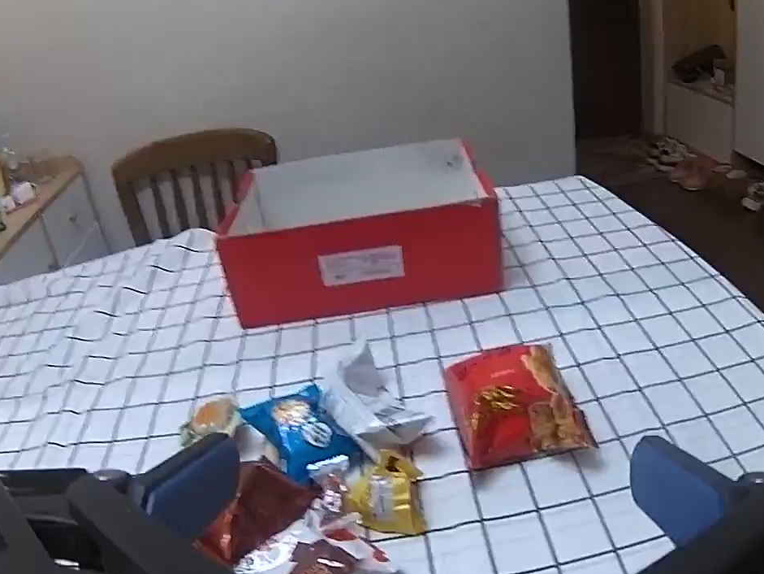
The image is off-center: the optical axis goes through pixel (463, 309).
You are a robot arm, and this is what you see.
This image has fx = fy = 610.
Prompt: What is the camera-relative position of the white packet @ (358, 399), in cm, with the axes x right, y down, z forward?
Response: [-5.8, 7.3, 43.5]

